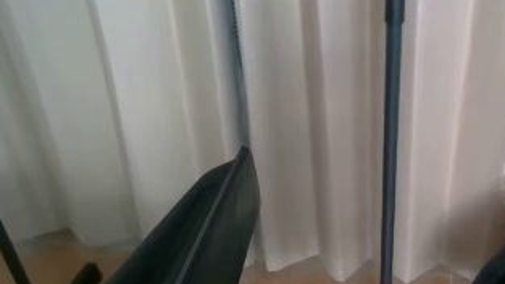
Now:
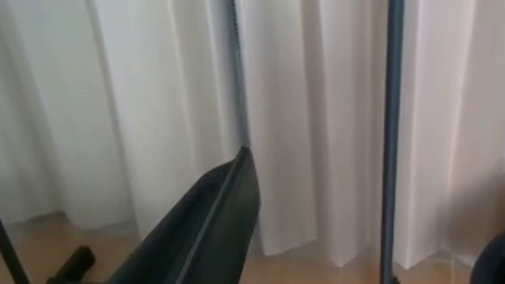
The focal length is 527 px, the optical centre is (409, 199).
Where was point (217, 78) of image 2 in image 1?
[220, 102]
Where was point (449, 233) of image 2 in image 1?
[448, 247]
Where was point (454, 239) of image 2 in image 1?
[452, 254]
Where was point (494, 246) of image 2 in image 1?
[491, 265]
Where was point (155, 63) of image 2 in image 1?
[160, 87]
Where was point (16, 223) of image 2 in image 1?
[23, 239]
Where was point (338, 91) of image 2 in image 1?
[338, 113]
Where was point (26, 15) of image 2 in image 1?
[34, 41]
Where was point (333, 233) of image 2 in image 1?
[334, 249]
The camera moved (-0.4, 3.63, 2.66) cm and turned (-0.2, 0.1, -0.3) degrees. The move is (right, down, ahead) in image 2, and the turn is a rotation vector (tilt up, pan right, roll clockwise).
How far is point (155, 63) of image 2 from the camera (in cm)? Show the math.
Same point in image 1: (160, 87)
Lens distortion: small
Without the rotation = (160, 87) rotated by (0.2, -0.1, 0.3) degrees = (159, 84)
Disparity in y = 84 - 63 = 21 px
Pixels from centre = 84 - 199 = -115 px
Depth = (focal length × move down - pixels from centre × move ahead) / disparity = (527 × 3.63 - (-115) × 2.66) / 21 = (1913.01 - (-305.9)) / 21 = 2218.91 / 21 = 105.7 cm
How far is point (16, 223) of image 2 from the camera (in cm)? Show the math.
Same point in image 1: (23, 239)
Lens distortion: too large to triangulate
Depth ≈ 133.4 cm
